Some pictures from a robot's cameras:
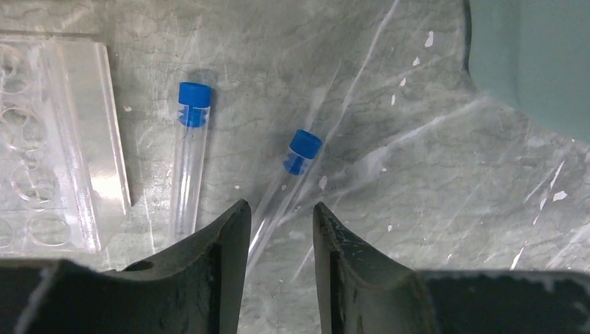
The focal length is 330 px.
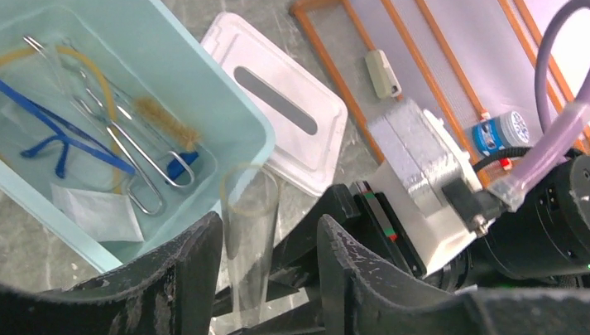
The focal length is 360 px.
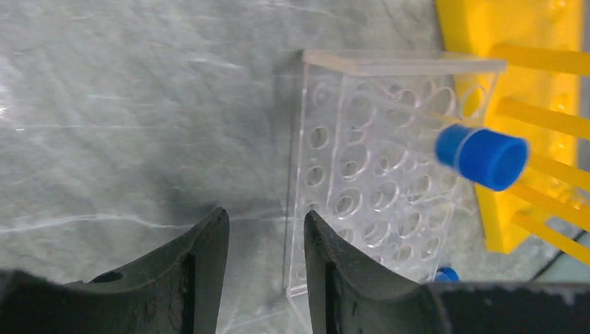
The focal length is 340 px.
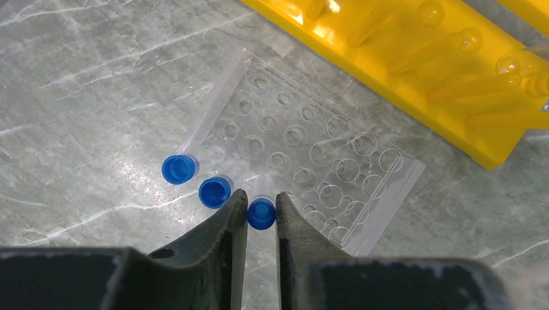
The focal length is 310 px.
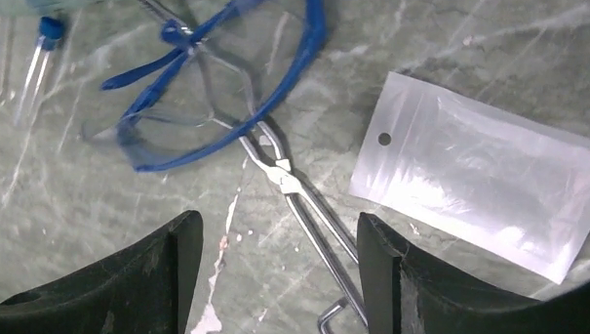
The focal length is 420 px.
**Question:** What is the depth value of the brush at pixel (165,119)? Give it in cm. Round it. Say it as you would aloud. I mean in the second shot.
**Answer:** Forty-two centimetres.

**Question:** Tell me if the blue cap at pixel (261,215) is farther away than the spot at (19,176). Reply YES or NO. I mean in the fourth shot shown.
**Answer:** NO.

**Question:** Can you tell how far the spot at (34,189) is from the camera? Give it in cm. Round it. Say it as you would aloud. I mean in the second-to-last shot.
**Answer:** Twenty-two centimetres.

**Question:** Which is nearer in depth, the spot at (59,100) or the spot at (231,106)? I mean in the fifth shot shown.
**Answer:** The spot at (231,106).

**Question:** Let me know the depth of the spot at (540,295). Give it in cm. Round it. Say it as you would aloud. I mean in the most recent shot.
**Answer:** Eighteen centimetres.

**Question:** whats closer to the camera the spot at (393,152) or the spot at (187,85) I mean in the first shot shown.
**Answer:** The spot at (187,85).

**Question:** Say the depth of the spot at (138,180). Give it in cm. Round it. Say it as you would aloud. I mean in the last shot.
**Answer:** Twenty-six centimetres.

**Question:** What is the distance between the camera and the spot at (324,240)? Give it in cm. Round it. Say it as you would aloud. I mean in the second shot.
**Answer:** Twelve centimetres.

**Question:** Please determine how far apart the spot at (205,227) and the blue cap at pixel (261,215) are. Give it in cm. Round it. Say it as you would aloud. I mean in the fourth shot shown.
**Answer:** Three centimetres.

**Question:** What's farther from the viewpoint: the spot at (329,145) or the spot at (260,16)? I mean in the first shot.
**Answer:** The spot at (329,145).

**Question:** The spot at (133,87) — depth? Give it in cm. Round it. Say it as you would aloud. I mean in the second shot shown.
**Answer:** Forty-two centimetres.

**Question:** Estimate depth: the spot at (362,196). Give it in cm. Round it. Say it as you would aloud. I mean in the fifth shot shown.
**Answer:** Twenty centimetres.

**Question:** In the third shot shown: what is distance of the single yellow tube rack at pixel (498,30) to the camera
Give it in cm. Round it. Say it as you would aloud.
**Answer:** Sixteen centimetres.

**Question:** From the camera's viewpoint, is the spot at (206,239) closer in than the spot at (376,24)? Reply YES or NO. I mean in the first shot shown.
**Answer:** YES.

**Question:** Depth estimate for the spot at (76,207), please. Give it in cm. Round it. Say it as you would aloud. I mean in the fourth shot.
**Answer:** Twenty-two centimetres.

